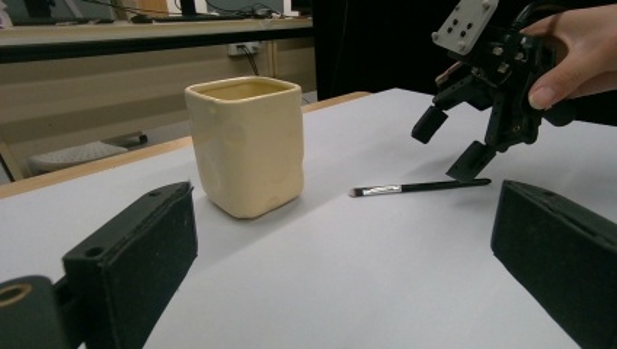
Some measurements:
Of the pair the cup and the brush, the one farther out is the brush.
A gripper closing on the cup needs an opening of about 98 mm.
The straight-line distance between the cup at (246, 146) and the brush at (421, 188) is 189 mm.
